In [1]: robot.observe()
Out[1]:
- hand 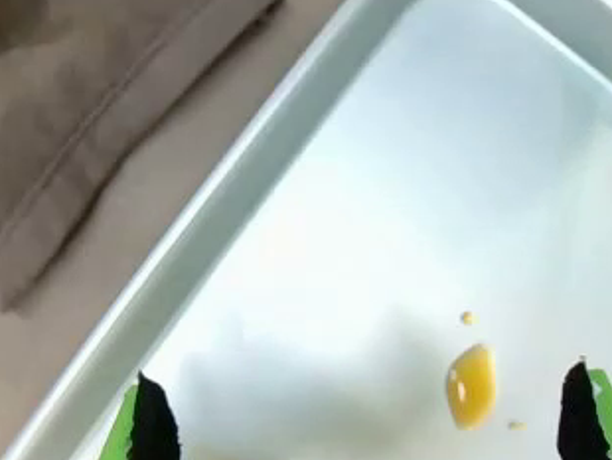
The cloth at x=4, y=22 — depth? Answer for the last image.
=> 25.0 centimeters
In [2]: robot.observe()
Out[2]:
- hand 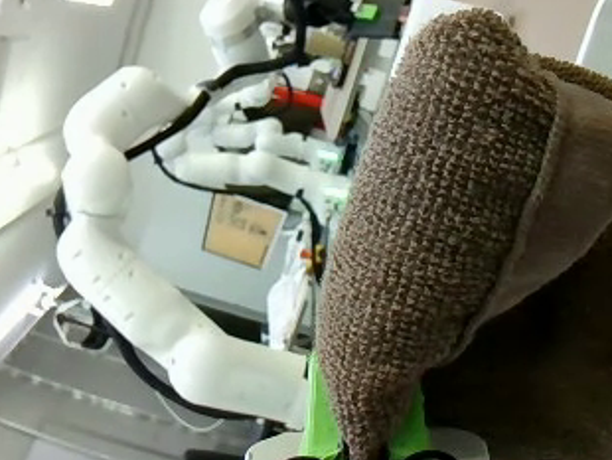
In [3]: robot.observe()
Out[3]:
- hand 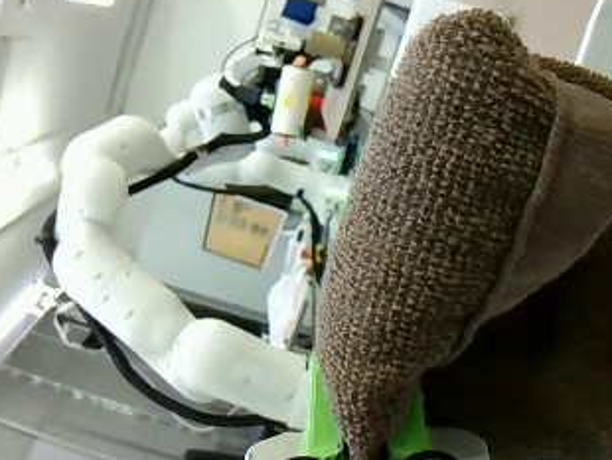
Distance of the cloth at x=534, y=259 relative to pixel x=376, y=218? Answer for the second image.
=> 2.6 centimeters
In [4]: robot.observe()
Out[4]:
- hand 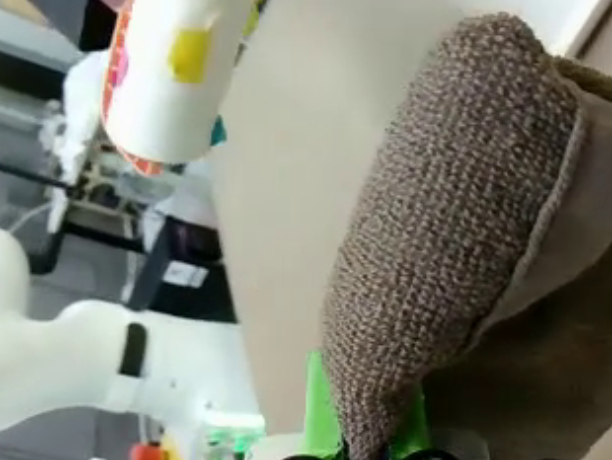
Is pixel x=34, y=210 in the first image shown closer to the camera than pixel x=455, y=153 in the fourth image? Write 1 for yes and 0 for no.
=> 0
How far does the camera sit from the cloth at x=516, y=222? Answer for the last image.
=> 9.8 centimeters
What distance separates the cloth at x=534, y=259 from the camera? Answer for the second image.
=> 10.9 centimeters
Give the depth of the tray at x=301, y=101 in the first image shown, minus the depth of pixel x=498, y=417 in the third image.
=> 10.1 centimeters
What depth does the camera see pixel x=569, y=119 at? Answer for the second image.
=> 10.0 centimeters
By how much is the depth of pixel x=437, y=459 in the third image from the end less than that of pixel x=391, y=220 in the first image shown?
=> 13.6 centimeters
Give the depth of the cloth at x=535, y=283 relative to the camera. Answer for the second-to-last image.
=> 11.3 centimeters
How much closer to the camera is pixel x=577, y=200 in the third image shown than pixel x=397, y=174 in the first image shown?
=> 13.9 centimeters
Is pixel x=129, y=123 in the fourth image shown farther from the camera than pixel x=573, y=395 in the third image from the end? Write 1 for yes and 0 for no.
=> 1
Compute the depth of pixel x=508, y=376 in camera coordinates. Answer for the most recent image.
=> 13.3 centimeters
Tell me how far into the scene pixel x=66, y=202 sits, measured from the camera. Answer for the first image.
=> 24.3 centimeters
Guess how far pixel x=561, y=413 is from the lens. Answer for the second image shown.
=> 13.7 centimeters
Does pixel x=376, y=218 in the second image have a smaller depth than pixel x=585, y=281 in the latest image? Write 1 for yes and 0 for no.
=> 1
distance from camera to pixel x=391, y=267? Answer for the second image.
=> 10.5 centimeters
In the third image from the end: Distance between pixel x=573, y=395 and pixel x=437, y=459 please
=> 4.3 centimeters
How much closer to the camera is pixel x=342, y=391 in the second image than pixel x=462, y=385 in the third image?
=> 2.5 centimeters
